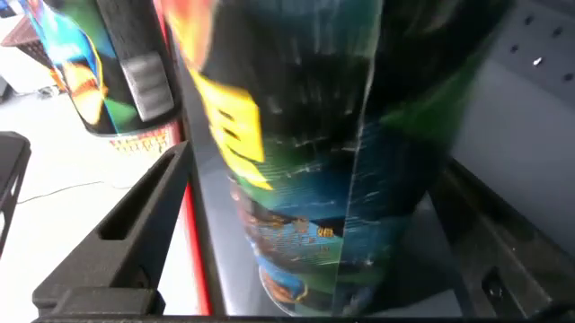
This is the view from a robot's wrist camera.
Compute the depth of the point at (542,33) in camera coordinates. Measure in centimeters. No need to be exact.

23 centimeters

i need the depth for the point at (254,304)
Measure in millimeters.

170 millimeters

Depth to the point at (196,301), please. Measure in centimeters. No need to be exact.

17 centimeters

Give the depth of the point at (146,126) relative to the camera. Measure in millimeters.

190 millimeters

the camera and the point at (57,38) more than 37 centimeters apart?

no

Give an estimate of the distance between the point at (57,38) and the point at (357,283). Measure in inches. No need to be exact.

7 inches

